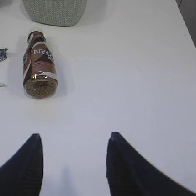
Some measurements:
1. Is the coffee bottle at pixel <38, 64>'s width under 4 inches?
yes
2. The coffee bottle at pixel <38, 64> or the basket at pixel <54, 9>, which one's closer? Reply in plain English.
The coffee bottle is nearer.
